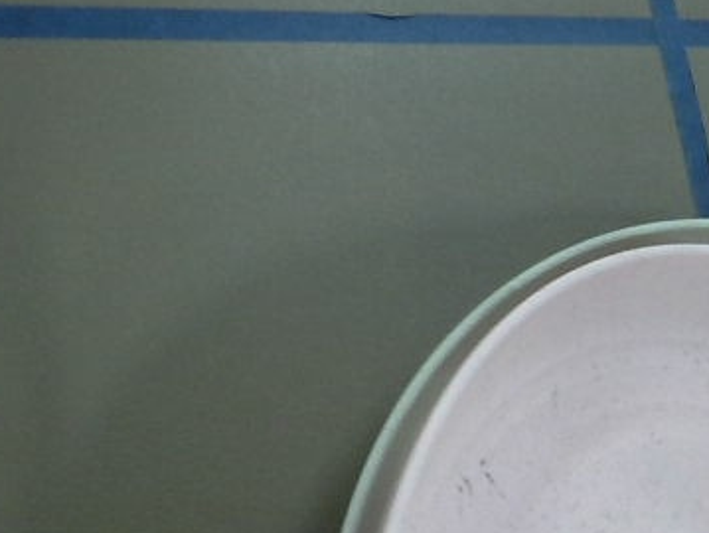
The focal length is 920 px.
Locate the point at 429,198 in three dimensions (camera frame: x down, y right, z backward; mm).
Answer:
(-20, 21, -266)

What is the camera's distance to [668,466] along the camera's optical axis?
24.2 centimetres

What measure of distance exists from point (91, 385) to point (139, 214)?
0.154ft

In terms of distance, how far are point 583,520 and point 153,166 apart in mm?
143

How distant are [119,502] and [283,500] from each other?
0.041 metres

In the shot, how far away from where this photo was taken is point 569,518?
23.0cm

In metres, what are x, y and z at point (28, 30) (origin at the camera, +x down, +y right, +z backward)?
(-0.064, -0.088, -0.244)

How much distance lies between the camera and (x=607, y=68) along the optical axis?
297mm

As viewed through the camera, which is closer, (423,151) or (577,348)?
(577,348)

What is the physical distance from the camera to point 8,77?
239 mm

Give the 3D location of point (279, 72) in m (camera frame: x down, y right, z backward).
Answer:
(-0.056, -0.022, -0.262)

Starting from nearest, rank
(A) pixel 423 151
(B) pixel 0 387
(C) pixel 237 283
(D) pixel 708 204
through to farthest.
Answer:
(B) pixel 0 387, (C) pixel 237 283, (A) pixel 423 151, (D) pixel 708 204

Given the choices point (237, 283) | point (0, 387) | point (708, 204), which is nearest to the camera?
point (0, 387)

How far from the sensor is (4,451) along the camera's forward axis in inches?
8.45

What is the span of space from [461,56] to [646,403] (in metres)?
0.115

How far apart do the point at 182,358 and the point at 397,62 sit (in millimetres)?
110

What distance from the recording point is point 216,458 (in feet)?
0.750

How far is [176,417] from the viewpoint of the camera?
0.229 m

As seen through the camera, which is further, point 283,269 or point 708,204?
point 708,204

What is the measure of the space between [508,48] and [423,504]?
14.9 centimetres

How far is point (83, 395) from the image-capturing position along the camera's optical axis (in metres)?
0.223

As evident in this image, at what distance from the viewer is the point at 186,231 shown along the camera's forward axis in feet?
0.794

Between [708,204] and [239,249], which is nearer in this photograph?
[239,249]
